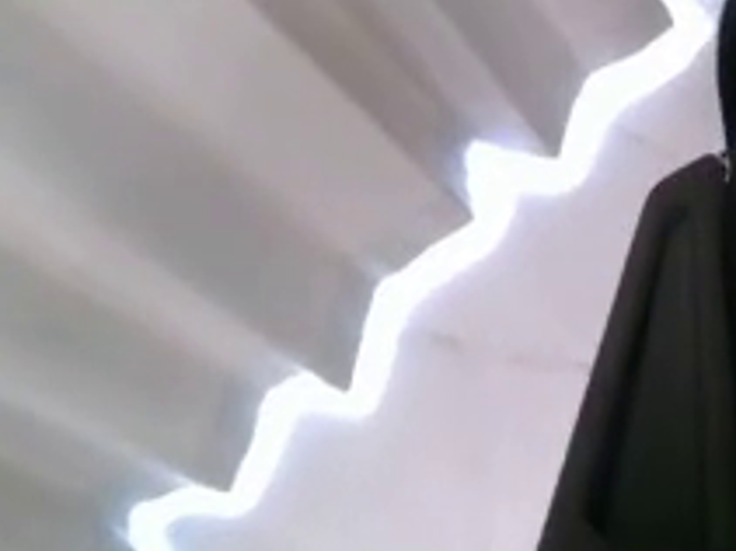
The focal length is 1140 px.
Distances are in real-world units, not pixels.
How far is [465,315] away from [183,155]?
378mm

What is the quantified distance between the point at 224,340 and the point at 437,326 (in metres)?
0.241

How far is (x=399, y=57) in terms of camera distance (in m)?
1.298

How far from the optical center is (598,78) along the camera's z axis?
56.59 inches

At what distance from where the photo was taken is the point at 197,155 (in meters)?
1.224

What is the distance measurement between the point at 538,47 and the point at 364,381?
1.507ft

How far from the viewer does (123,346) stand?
4.246ft

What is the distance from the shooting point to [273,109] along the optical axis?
124.5cm

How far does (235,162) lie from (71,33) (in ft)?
0.747

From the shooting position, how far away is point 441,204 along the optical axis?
55.63 inches

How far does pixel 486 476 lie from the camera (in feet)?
4.168

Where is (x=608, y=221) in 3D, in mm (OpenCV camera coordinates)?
(287, -64, 1338)

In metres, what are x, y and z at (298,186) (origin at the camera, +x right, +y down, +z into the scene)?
(-0.071, -0.100, 1.311)

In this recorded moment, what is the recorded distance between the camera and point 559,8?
4.514 feet

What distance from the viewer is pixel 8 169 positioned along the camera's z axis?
1.123 metres

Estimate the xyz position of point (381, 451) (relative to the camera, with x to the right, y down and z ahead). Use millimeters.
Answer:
(21, 202, 1347)

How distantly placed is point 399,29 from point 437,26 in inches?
2.02
